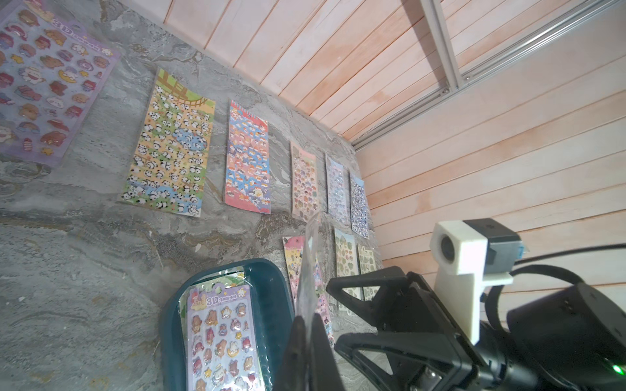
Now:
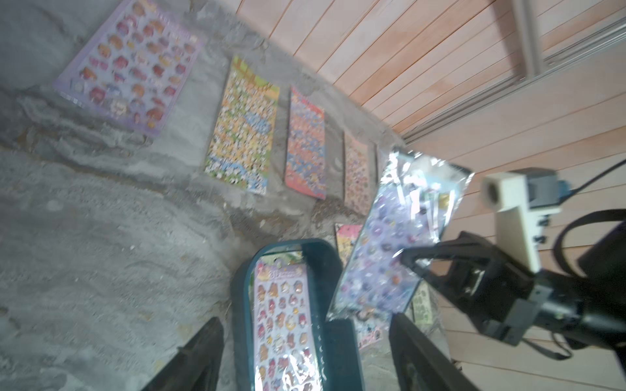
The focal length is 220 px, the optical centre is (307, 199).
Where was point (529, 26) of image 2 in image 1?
[445, 47]
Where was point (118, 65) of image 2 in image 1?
[0, 84]
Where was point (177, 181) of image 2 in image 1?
[86, 213]
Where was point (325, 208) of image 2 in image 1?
[272, 222]
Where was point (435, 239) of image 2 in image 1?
moved
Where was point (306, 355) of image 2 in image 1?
[251, 380]
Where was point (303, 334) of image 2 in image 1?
[248, 358]
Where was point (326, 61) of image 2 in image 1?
[269, 73]
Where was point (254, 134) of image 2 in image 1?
[186, 153]
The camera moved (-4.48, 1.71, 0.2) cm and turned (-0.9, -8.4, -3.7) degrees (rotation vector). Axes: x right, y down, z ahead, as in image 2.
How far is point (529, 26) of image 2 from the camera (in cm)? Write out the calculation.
In image 1: (445, 47)
Lens distortion: small, but non-square pixels can throw off triangulation
Depth ≈ 47.5 cm
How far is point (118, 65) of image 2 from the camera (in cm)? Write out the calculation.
In image 1: (0, 84)
Lens distortion: small, but non-square pixels can throw off triangulation
Depth ≈ 26.4 cm
